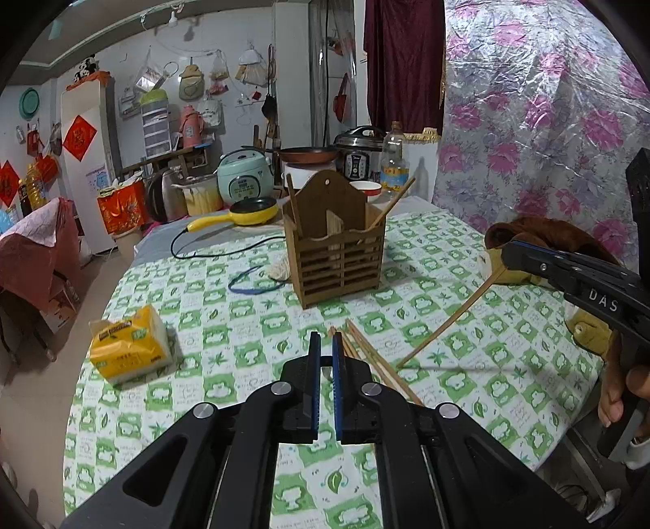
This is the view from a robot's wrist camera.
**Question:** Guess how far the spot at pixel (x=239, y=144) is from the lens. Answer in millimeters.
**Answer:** That's 2059 millimeters.

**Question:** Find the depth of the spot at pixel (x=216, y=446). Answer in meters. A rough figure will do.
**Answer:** 0.05 meters or so.

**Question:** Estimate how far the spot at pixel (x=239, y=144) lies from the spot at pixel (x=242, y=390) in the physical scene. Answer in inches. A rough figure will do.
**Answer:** Approximately 94 inches.

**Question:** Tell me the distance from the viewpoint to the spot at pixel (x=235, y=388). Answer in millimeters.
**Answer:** The camera is 273 millimeters from the spot at pixel (x=235, y=388).

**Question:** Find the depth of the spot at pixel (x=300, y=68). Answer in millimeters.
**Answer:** Maybe 1668 millimeters.

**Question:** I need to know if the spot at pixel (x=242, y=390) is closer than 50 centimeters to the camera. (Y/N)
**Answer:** Y.

